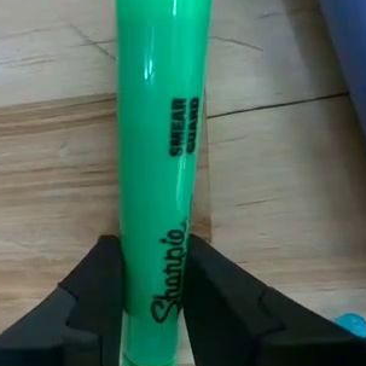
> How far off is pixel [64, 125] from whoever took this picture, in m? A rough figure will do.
0.07 m
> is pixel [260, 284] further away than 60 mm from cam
Yep
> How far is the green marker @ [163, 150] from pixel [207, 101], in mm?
12 mm
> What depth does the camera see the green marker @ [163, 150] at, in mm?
71 mm
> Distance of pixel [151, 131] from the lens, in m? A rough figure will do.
0.07 m
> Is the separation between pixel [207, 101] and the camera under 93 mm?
Yep
